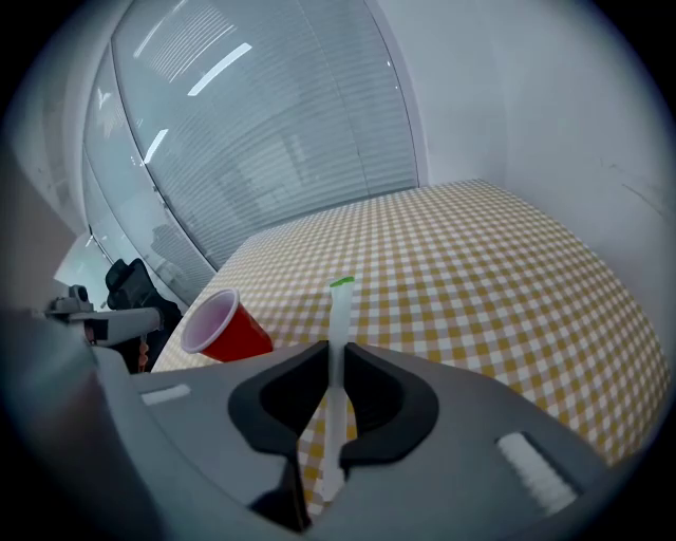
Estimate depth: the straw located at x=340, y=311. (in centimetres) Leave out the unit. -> 11
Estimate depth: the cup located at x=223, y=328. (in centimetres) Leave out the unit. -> 10
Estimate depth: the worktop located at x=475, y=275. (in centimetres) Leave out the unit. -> 14
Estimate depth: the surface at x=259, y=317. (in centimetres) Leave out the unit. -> 21
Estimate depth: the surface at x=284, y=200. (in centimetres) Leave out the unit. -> 49
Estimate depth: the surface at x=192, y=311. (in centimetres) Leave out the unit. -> 28
